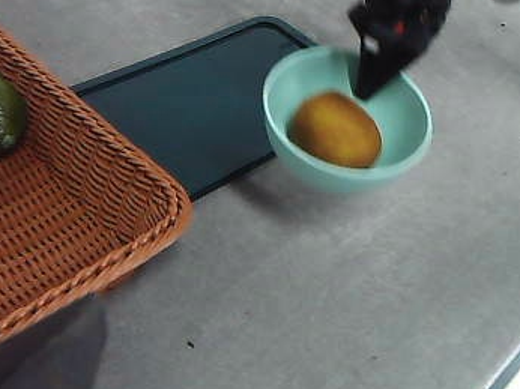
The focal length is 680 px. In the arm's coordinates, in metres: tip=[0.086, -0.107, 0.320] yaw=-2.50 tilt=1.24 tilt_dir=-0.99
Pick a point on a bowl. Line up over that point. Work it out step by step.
Bowl: at (386, 165)
Where the gripper would land: below the picture
Offset right in the picture ≈ 0.058 m
Offset up in the picture ≈ 0.312 m
Picture right, in the arm's axes = (cos(yaw), sin(yaw)) = (cos(-2.50), sin(-2.50)) = (-0.801, -0.598)
Picture up, in the arm's axes = (-sin(yaw), cos(yaw)) = (0.598, -0.801)
Move = offset right × picture right + offset up × picture up = 0.058 × (-0.801, -0.598) + 0.312 × (0.598, -0.801) = (0.140, -0.285) m
Target = tip + move = (0.086, -0.107) + (0.140, -0.285) = (0.226, -0.392) m
Distance to move = √(0.140² + (-0.285)²) = 0.318 m
Lined up before the move (within 0.02 m)? 0.318 ≥ 0.02, so no
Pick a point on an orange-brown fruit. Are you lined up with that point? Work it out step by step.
Orange-brown fruit: at (335, 131)
Where the gripper would land: below the picture
Offset right in the picture ≈ 0.016 m
Offset up in the picture ≈ 0.327 m
Picture right, in the arm's axes = (cos(yaw), sin(yaw)) = (cos(-2.50), sin(-2.50)) = (-0.801, -0.598)
Picture up, in the arm's axes = (-sin(yaw), cos(yaw)) = (0.598, -0.801)
Move = offset right × picture right + offset up × picture up = 0.016 × (-0.801, -0.598) + 0.327 × (0.598, -0.801) = (0.183, -0.271) m
Target = tip + move = (0.086, -0.107) + (0.183, -0.271) = (0.269, -0.378) m
Distance to move = √(0.183² + (-0.271)²) = 0.327 m
Lined up (within 0.02 m)? 0.327 ≥ 0.02, so no
